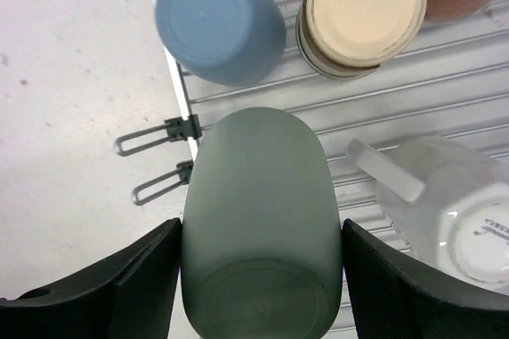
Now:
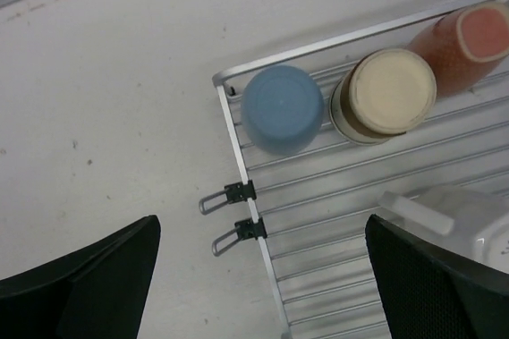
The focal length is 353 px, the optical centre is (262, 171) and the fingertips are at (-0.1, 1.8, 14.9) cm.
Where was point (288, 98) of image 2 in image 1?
[211, 7]
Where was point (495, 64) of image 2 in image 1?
out of view
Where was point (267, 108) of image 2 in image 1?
[182, 22]
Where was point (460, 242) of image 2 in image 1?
[427, 214]
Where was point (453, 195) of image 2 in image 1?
[435, 152]
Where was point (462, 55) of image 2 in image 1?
out of view
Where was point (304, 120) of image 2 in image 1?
[233, 40]
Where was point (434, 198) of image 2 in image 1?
[414, 152]
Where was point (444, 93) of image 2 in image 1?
[443, 13]
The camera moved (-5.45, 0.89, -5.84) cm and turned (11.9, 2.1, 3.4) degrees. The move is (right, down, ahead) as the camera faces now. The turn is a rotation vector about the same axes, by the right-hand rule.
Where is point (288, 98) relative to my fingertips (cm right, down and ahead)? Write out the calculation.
Same point in image 1: (211, 7)
Lens distortion: small
Without the rotation = (211, 7) rotated by (-11.9, -2.1, -3.4) degrees = (195, 92)
Disparity in x = 195 - 288 = -93 px
Pixels from centre = 195 - 262 = -67 px
Depth = (focal length × move right - pixels from centre × move ahead) / disparity = (353 × (-5.45) - (-67) × (-5.84)) / (-93) = (-1923.85 - 391.28) / (-93) = -2315.13 / (-93) = 24.9 cm
Right of the camera = (x - centre x) × depth / focal length = (288 - 262) × 24.9 / 353 = 1.8 cm
Down from the camera = (y - centre y) × depth / focal length = (98 - 171) × 24.9 / 353 = -5.1 cm
From the fingertips = (right, down, depth) - fingertips = (1.8, -5.1, 24.9) - (-0.1, 1.8, 14.9) = (1.9, -6.9, 10.0) cm
Between the fingers? no
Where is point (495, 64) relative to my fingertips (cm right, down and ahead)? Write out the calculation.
Same point in image 1: out of view, so can't triangulate
Depth by eye ≈ 26.6 cm
Right of the camera ≈ 17.8 cm
Down from the camera ≈ -8.2 cm
From the fingertips = (right, down, depth) - fingertips = (17.8, -8.2, 26.6) - (-0.1, 1.8, 14.9) = (17.9, -10.0, 11.7) cm
Between the fingers? no
